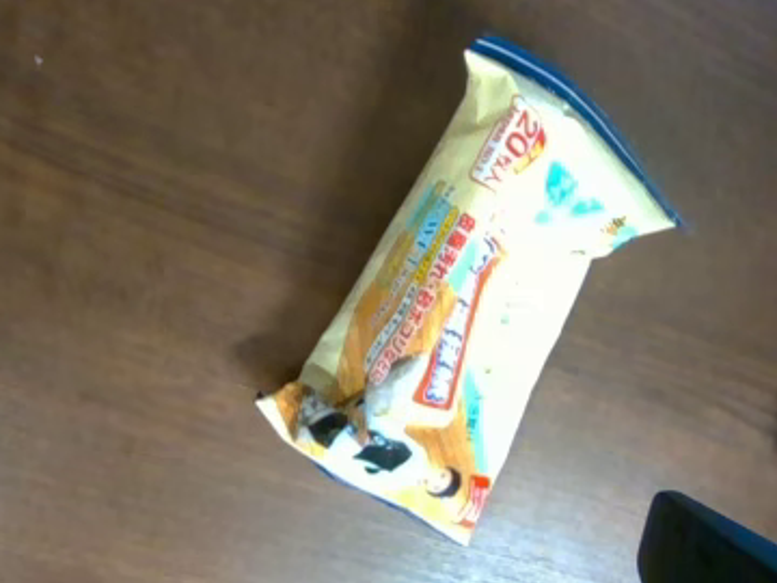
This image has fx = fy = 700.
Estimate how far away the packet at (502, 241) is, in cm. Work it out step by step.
Physical size ≈ 19.8 cm
Endpoints: (347, 482), (592, 103)
Size in pixels = sqrt((592 - 347)^2 + (482 - 103)^2) = 451 px
Distance from the camera = focal length * physical size / size in pixels = 700 * 19.8 / 451 = 30.7 cm
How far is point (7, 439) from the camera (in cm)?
32.7
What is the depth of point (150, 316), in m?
0.329
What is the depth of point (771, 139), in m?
0.368
